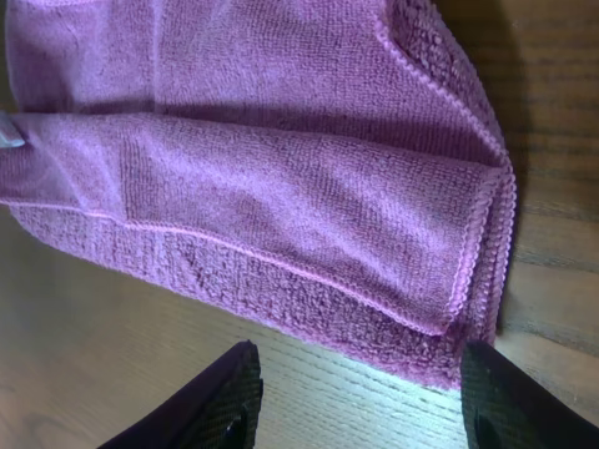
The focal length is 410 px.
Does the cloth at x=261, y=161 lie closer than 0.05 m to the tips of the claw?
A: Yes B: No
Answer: B
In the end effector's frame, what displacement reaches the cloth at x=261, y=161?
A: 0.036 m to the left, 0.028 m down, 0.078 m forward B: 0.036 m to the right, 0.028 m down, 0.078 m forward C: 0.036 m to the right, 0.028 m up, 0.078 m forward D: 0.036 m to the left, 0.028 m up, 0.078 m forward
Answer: D
